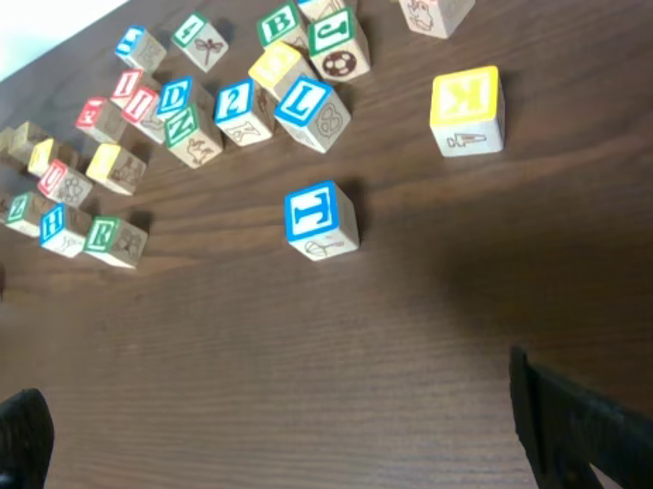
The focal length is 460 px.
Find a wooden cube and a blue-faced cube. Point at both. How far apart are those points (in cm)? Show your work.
Wooden cube: at (468, 103), depth: about 21.7 cm
Blue-faced cube: at (322, 230), depth: about 23.5 cm
Gap across the image: about 9.1 cm
Depth gap = 23.5 - 21.7 = 1.8 cm
Straight-line distance = sqrt(gap across the image^2 + depth gap^2) = sqrt(9.1^2 + 1.8^2) = 9.3 cm
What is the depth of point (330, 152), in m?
0.289
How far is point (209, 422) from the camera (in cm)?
26.5
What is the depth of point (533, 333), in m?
0.196
